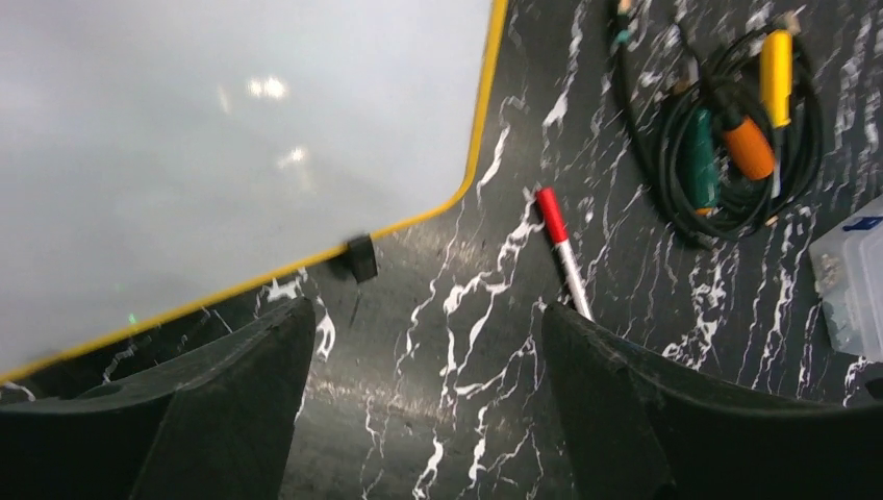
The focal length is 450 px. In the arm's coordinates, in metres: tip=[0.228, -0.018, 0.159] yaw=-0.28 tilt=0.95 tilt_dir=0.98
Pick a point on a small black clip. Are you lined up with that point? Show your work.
Small black clip: pixel (359, 245)
Going straight down, the gripper lands at: (339, 283)
Offset right in the picture ≈ 0.002 m
Offset up in the picture ≈ 0.023 m
Picture right, in the arm's axes = (cos(yaw), sin(yaw)) = (cos(-0.28), sin(-0.28)) = (0.961, -0.276)
Picture up, in the arm's axes = (-sin(yaw), cos(yaw)) = (0.276, 0.961)
Move = offset right × picture right + offset up × picture up = 0.002 × (0.961, -0.276) + 0.023 × (0.276, 0.961) = (0.008, 0.022) m
New position = tip + move = (0.228, -0.018) + (0.008, 0.022) = (0.236, 0.004) m
Distance to move = √(0.008² + 0.022²) = 0.023 m
Lined up (within 0.02 m)? 0.023 ≥ 0.02, so no
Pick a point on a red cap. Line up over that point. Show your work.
Red cap: pixel (547, 200)
Going straight down, the gripper lands at: (339, 283)
Offset right in the picture ≈ 0.147 m
Offset up in the picture ≈ 0.058 m
Picture right, in the arm's axes = (cos(yaw), sin(yaw)) = (cos(-0.28), sin(-0.28)) = (0.961, -0.276)
Picture up, in the arm's axes = (-sin(yaw), cos(yaw)) = (0.276, 0.961)
Move = offset right × picture right + offset up × picture up = 0.147 × (0.961, -0.276) + 0.058 × (0.276, 0.961) = (0.157, 0.015) m
New position = tip + move = (0.228, -0.018) + (0.157, 0.015) = (0.385, -0.003) m
Distance to move = √(0.157² + 0.015²) = 0.158 m
Lined up already (within 0.02 m)? 0.158 ≥ 0.02, so no
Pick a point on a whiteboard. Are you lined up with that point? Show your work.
Whiteboard: pixel (234, 130)
Going straight down, the gripper lands at: (339, 283)
Offset right in the picture ≈ -0.059 m
Offset up in the picture ≈ 0.062 m
Picture right, in the arm's axes = (cos(yaw), sin(yaw)) = (cos(-0.28), sin(-0.28)) = (0.961, -0.276)
Picture up, in the arm's axes = (-sin(yaw), cos(yaw)) = (0.276, 0.961)
Move = offset right × picture right + offset up × picture up = -0.059 × (0.961, -0.276) + 0.062 × (0.276, 0.961) = (-0.040, 0.076) m
New position = tip + move = (0.228, -0.018) + (-0.040, 0.076) = (0.188, 0.058) m
Distance to move = √((-0.040)² + 0.076²) = 0.086 m
Lined up (within 0.02 m)? 0.086 ≥ 0.02, so no
